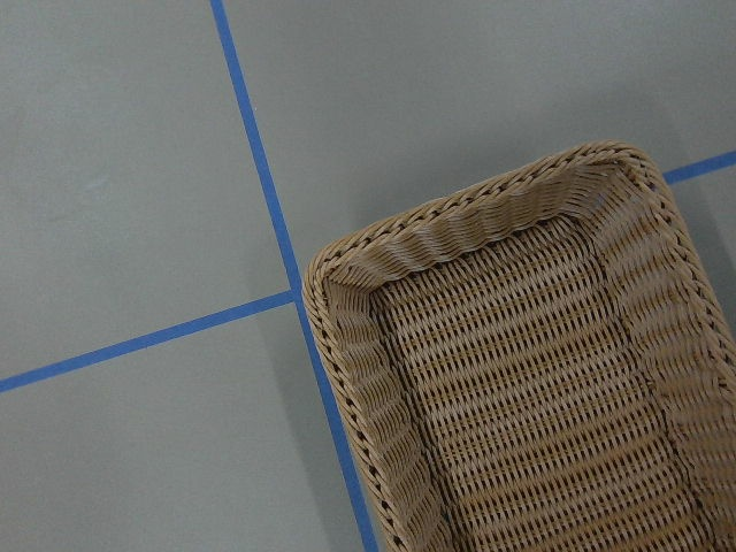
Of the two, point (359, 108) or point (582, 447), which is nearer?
point (582, 447)

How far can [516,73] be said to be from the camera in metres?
0.425

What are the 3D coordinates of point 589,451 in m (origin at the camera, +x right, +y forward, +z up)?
(0.159, 0.383, -0.124)

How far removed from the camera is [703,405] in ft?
1.139

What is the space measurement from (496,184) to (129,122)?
31.5 cm

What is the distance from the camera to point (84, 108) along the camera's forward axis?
46.2 centimetres

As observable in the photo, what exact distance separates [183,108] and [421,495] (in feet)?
1.189

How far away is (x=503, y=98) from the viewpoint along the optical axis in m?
0.424

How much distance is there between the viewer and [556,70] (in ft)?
1.384

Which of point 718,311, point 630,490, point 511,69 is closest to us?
point 718,311

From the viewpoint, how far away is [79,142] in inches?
18.10

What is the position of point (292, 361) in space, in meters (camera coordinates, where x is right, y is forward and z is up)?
(-0.059, 0.422, -0.066)

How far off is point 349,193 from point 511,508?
266mm

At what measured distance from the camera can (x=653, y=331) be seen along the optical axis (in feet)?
1.203

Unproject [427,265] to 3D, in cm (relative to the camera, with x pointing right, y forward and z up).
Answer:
(4.5, 40.4, 1.0)

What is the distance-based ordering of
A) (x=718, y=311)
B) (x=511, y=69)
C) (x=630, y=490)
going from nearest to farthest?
1. (x=718, y=311)
2. (x=630, y=490)
3. (x=511, y=69)

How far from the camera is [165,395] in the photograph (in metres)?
0.431

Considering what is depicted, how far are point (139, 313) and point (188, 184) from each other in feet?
0.373

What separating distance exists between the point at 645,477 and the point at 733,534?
0.203ft

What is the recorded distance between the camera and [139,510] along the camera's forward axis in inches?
16.70

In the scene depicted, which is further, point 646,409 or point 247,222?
point 247,222

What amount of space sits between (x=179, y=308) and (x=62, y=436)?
5.61 inches
